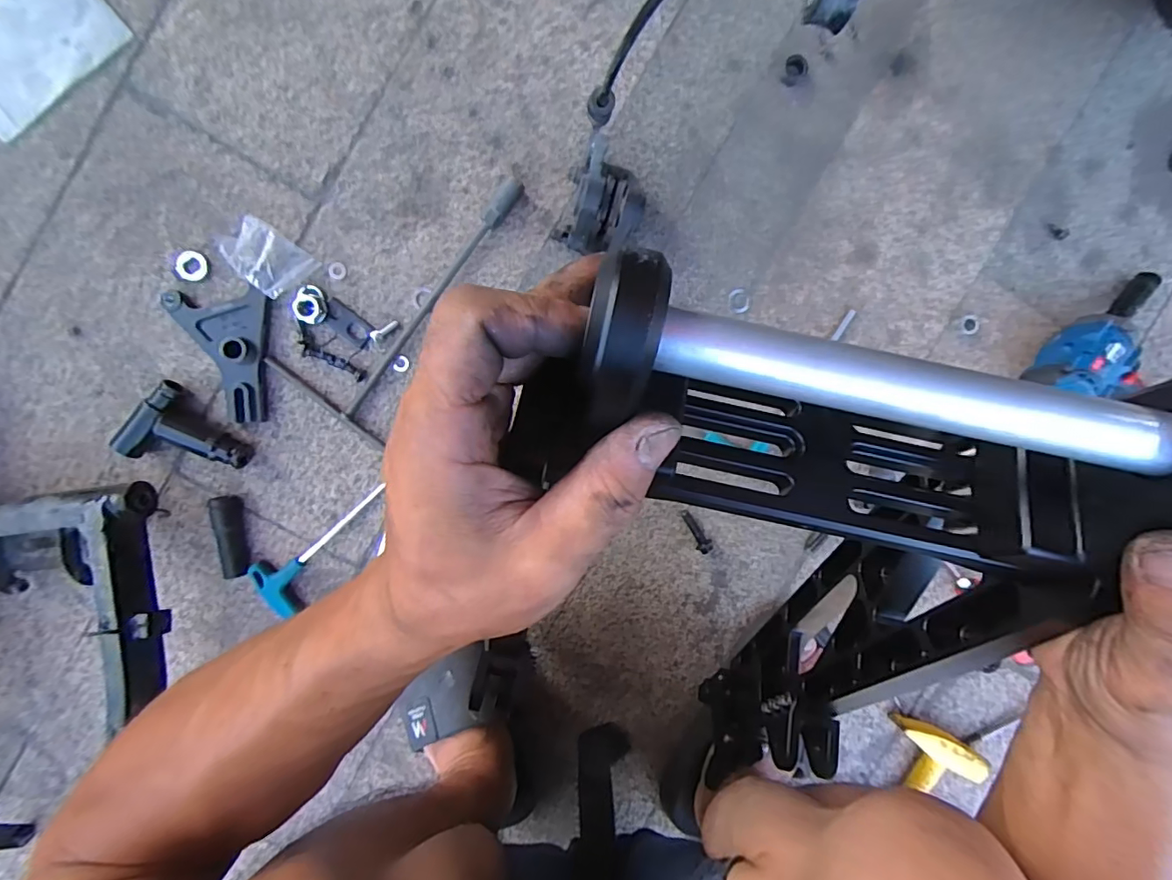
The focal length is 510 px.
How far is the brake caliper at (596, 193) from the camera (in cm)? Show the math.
Endpoints: (605, 136), (562, 243)
True span ≈ 10.8 cm
Apparent span = √((605 - 562)² + (243 - 136)²) = 115 px
Depth = focal length · true span / apparent span = 510 · 10.8 / 115 = 47.9 cm
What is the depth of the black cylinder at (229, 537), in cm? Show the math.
Endpoints: (224, 495), (236, 578)
True span ≈ 8.1 cm
Apparent span = √((236 - 224)² + (578 - 495)²) = 84 px
Depth = focal length · true span / apparent span = 510 · 8.1 / 84 = 49.2 cm
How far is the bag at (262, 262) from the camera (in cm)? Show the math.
Endpoints: (222, 236), (295, 288)
True span ≈ 8.4 cm
Apparent span = √((295 - 222)² + (288 - 236)²) = 90 px
Depth = focal length · true span / apparent span = 510 · 8.4 / 90 = 47.6 cm
